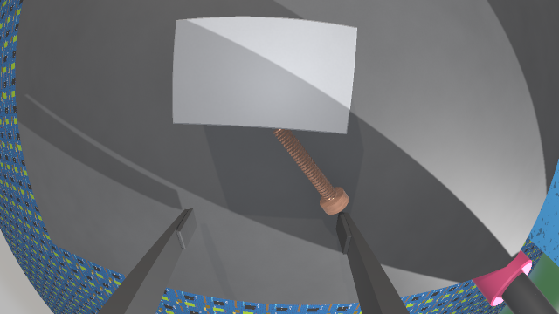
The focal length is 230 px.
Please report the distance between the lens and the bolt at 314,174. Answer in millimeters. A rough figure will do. 112
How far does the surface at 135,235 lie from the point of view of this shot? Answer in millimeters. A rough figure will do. 141
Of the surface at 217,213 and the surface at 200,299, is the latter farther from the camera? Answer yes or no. yes
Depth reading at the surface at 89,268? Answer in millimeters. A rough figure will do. 1439
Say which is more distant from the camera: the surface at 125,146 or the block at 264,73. surface at 125,146
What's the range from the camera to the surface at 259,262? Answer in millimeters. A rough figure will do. 145
